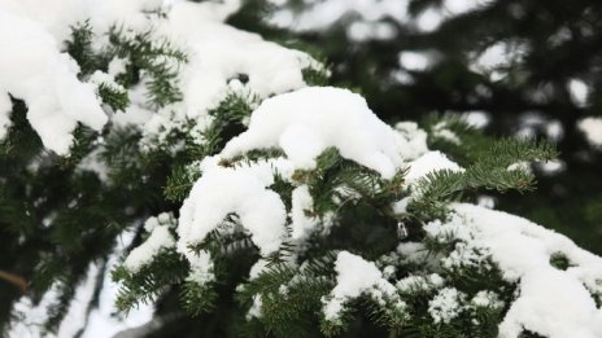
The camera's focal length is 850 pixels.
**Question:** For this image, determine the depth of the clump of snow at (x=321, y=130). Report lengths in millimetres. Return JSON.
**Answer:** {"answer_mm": 958}

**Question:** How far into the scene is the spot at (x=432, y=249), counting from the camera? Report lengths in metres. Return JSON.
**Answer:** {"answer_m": 1.142}

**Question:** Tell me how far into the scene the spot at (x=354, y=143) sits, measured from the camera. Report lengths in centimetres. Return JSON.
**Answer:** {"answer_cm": 94.8}

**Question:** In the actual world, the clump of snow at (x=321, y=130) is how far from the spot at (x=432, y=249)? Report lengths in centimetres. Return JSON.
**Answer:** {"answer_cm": 28.4}

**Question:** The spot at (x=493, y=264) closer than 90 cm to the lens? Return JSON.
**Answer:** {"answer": false}

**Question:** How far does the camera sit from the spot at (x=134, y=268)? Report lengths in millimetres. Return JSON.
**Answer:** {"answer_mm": 1143}

